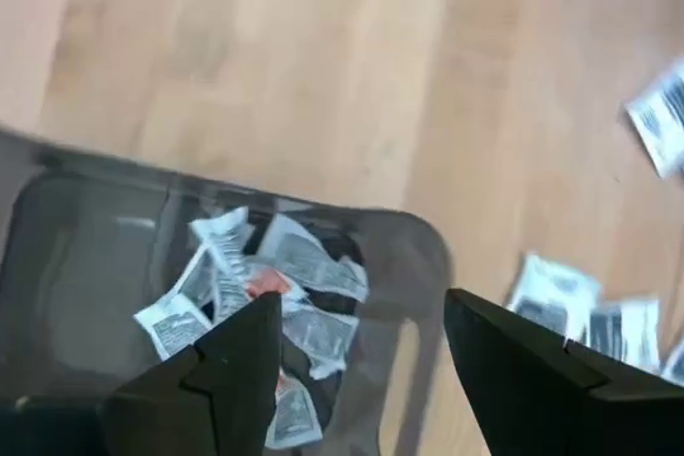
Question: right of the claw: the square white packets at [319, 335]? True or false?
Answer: false

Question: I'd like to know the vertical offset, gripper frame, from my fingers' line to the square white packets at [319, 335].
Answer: down 6.3 centimeters

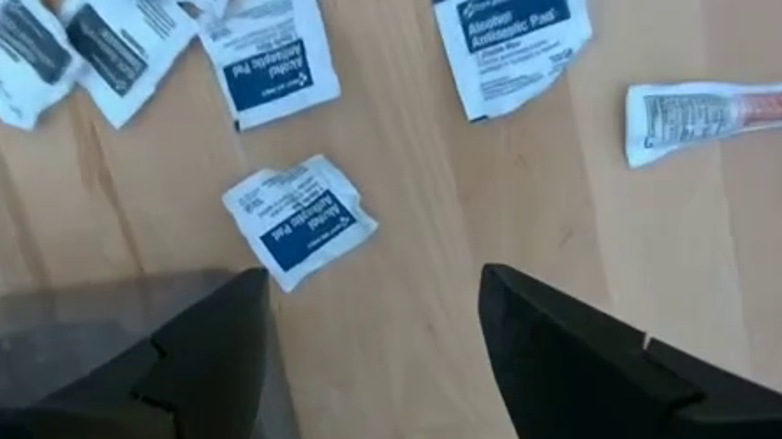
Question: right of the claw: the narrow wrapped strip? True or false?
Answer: true

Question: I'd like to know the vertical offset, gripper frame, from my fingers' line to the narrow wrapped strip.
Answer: up 1.1 centimeters

